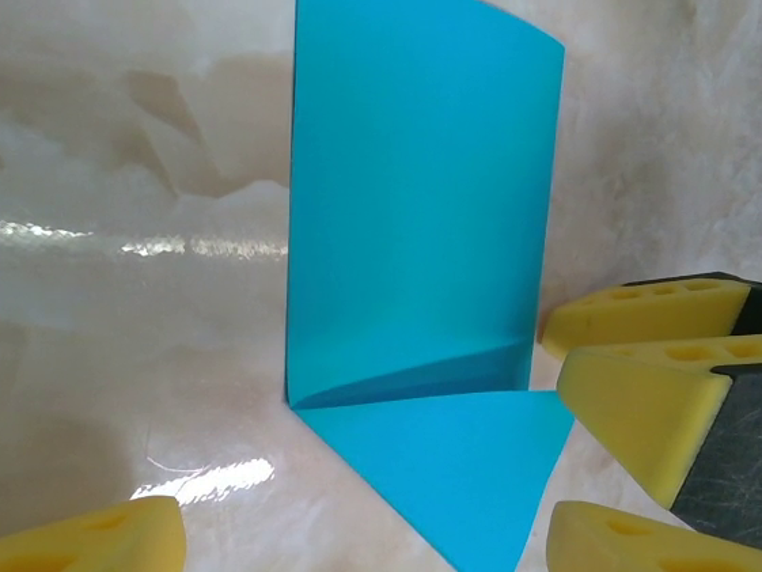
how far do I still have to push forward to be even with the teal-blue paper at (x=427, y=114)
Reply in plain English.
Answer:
Moving straight along its axis, the tool tip reaches the level of the teal-blue paper at (x=427, y=114) after 7.2 cm.
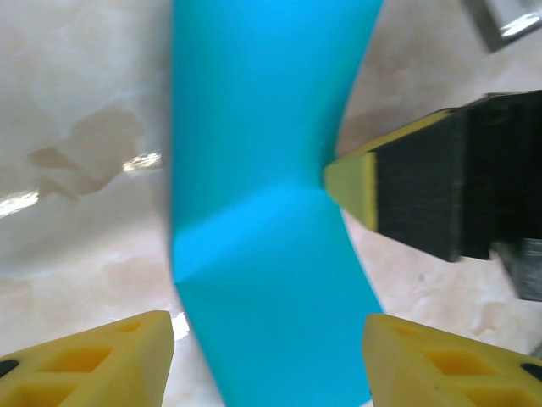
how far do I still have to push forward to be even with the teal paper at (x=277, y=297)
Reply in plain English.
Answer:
Moving straight along its axis, the tool tip reaches the level of the teal paper at (x=277, y=297) after 6.4 cm.
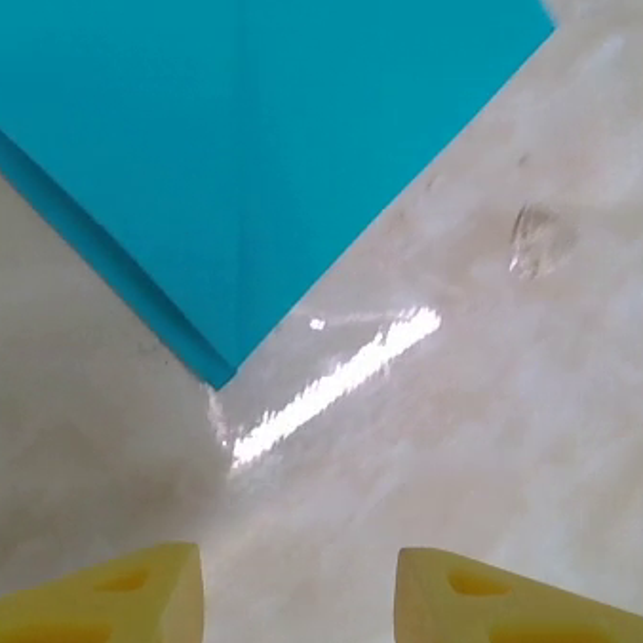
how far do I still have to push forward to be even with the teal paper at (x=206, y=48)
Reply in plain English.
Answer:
Moving straight along its axis, the tool tip reaches the level of the teal paper at (x=206, y=48) after 5.4 cm.
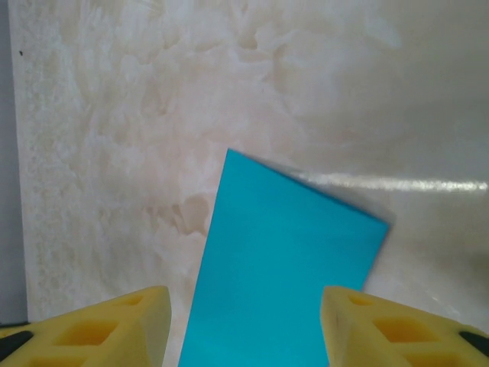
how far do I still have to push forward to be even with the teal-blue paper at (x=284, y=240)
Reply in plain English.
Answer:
Moving straight along its axis, the tool tip reaches the level of the teal-blue paper at (x=284, y=240) after 5.4 cm.
